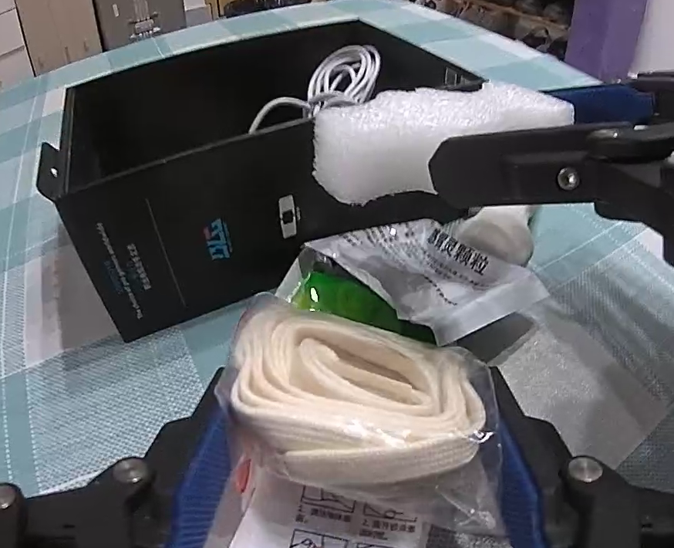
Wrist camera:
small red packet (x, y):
no small red packet visible
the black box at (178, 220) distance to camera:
15.8cm
